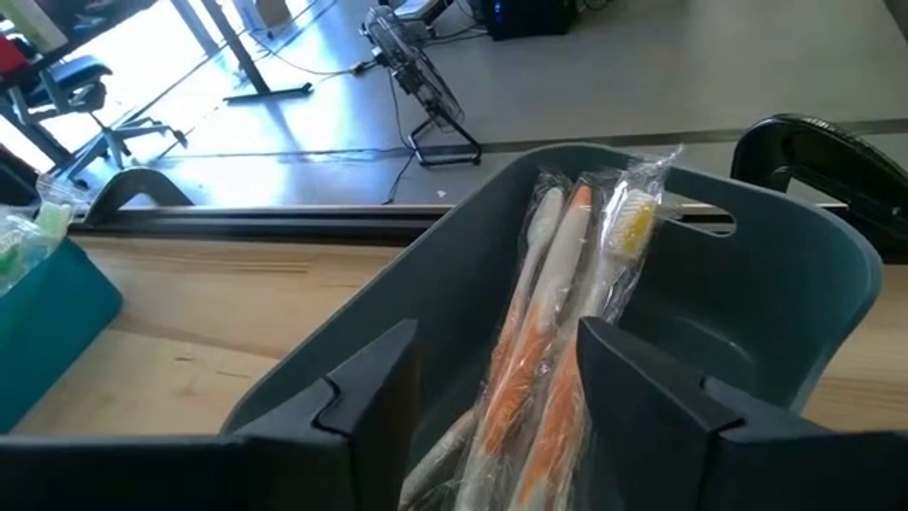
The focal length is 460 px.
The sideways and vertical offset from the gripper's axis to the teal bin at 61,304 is 29.2 cm left and 8.9 cm down.
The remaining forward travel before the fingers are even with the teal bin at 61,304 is 19.0 cm.
